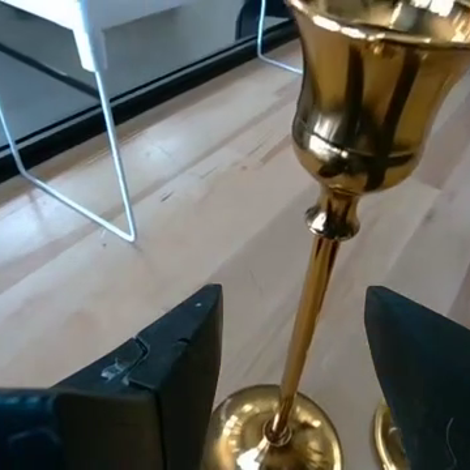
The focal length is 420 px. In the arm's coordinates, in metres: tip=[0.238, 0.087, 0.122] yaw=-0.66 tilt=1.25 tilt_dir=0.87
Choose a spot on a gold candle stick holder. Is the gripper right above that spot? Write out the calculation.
Gold candle stick holder: pixel (392, 50)
Going straight down, the gripper lands at: (296, 311)
Offset right in the picture ~ 0.003 m
Offset up in the picture ~ -0.005 m, ignoring height (the point only appears above the landing spot because of the viewpoint)
Picture right, in the arm's axes = (cos(yaw), sin(yaw)) = (cos(-0.66), sin(-0.66)) = (0.790, -0.613)
Picture up, in the arm's axes = (-sin(yaw), cos(yaw)) = (0.613, 0.790)
Move = offset right * picture right + offset up * picture up = 0.003 * (0.790, -0.613) + (-0.005) * (0.613, 0.790) = (-0.001, -0.006) m
Target = tip + move = (0.238, 0.087) + (-0.001, -0.006) = (0.237, 0.081) m
Distance to move = sqrt((-0.001)**2 + (-0.006)**2) = 0.006 m
Lined up (within 0.02 m)? 0.006 < 0.02, so yes
